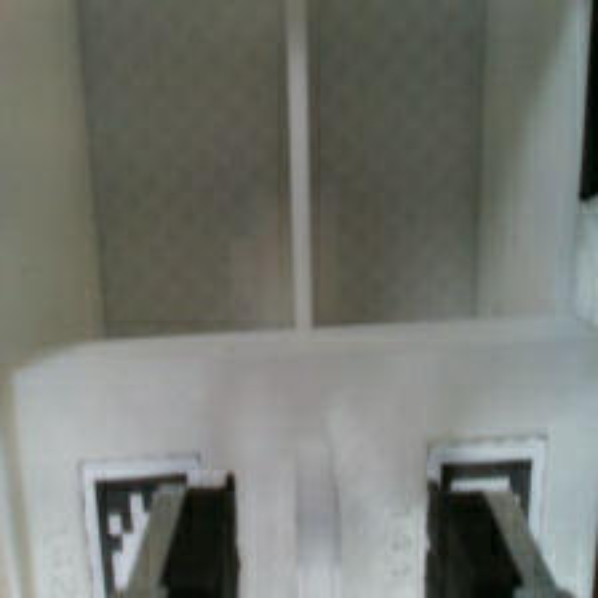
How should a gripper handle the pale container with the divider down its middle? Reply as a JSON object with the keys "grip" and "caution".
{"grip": "Hold it by a wall or rim with a gentle, steady squeeze.", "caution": "Keep it level and avoid scraping the printed markers on the front."}
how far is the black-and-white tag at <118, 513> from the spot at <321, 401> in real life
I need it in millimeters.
42 mm.
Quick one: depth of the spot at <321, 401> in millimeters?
89 mm.
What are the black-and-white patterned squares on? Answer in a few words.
The pale front panel
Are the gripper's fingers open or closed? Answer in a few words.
Open
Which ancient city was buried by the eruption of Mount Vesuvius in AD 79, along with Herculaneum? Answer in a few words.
Pompeii
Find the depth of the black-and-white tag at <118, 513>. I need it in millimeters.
82 mm.
